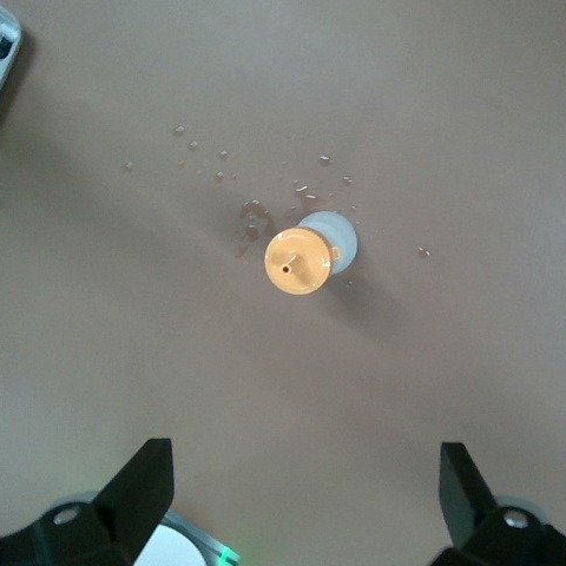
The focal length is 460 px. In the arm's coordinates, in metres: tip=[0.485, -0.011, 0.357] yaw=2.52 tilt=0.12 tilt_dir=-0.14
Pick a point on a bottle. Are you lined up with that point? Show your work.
Bottle: pixel (303, 258)
Where the gripper would land: (361, 283)
Error right in the picture ≈ -0.037 m
Error up in the picture ≈ 0.046 m
Picture right, in the arm's axes = (cos(yaw), sin(yaw)) = (cos(2.52), sin(2.52)) = (-0.813, 0.582)
Picture up, in the arm's axes = (-sin(yaw), cos(yaw)) = (-0.582, -0.813)
Move = error right × picture right + error up × picture up = -0.037 × (-0.813, 0.582) + 0.046 × (-0.582, -0.813) = (0.003, -0.059) m
Goal = tip + move = (0.485, -0.011) + (0.003, -0.059) = (0.488, -0.070) m
Distance to move = √(0.003² + (-0.059)²) = 0.059 m
Lined up (within 0.02 m)? 0.059 ≥ 0.02, so no
